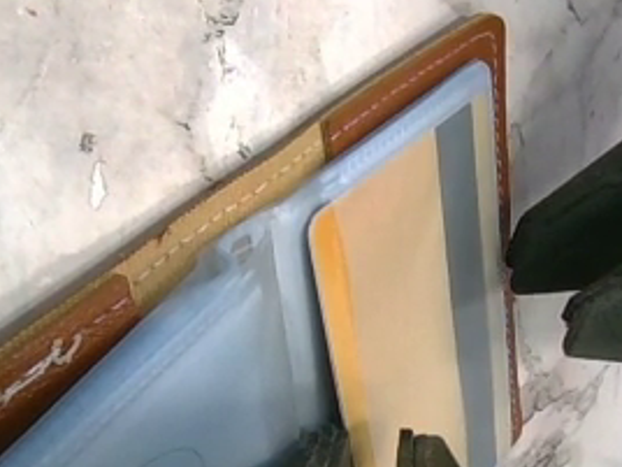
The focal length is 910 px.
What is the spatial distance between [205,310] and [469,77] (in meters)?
0.078

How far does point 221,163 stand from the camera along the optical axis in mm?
123

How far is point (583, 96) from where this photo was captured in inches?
9.54

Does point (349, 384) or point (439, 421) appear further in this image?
point (439, 421)

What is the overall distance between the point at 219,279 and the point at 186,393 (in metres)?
0.015

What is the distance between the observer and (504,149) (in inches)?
7.21

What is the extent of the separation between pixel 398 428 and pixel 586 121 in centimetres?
12.3

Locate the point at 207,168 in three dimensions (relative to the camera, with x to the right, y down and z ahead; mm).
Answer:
(-13, -8, 121)

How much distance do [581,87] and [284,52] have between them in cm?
13.2

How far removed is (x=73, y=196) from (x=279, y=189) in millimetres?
34

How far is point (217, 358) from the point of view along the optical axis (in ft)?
0.379

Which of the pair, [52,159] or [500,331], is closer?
[52,159]

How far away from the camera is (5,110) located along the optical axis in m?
0.095

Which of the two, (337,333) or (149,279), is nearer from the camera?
(149,279)

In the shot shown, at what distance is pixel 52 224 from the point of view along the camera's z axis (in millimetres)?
101

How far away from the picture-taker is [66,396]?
3.90 inches

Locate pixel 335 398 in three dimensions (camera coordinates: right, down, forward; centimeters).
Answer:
(0.4, 2.6, 14.5)

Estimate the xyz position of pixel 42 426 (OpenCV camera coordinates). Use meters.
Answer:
(-0.027, 0.020, 0.095)

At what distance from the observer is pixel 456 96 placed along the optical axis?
16.2cm

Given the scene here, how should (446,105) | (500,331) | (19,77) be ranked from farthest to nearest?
(500,331) → (446,105) → (19,77)

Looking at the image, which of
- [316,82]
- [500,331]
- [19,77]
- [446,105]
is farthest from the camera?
[500,331]

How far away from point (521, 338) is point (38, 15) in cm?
16.5

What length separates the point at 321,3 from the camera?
13.7cm
